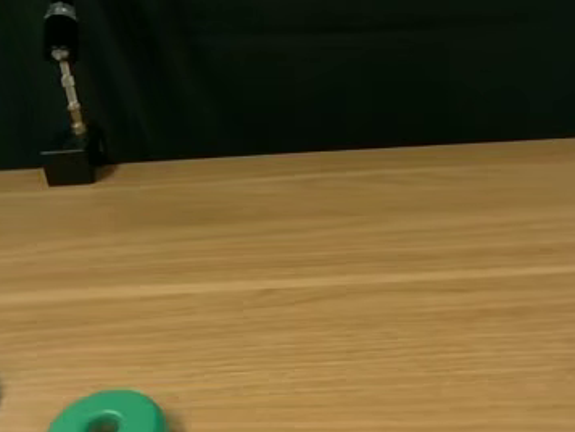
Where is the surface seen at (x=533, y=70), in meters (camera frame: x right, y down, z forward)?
(0.273, -0.161, 0.699)

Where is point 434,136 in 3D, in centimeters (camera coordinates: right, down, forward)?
(17.1, -9.2, 73.5)

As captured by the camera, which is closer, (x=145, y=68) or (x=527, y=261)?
(x=527, y=261)

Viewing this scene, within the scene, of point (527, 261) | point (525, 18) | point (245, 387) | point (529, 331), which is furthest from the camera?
point (525, 18)

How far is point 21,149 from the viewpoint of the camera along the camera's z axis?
739 millimetres

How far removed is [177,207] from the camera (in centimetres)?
53.4

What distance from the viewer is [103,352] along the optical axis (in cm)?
36.9

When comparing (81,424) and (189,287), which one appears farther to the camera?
(189,287)

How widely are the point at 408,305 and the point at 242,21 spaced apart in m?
0.416

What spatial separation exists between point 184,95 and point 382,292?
411 millimetres

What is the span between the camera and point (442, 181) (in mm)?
546

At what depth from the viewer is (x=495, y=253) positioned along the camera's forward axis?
43.6 cm

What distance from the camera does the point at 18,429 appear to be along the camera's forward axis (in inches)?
12.46

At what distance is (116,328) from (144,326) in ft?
0.059

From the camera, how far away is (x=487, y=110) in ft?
2.364

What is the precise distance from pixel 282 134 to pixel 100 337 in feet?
1.350

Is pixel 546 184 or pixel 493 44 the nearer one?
pixel 546 184

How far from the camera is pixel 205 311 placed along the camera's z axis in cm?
39.8

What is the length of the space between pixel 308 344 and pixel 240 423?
70 mm

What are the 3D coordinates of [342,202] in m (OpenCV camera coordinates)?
(0.045, -0.011, 0.523)

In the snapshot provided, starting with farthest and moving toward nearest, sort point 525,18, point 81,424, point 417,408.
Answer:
point 525,18
point 417,408
point 81,424

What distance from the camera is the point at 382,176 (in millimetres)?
561

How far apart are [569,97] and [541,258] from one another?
0.359m
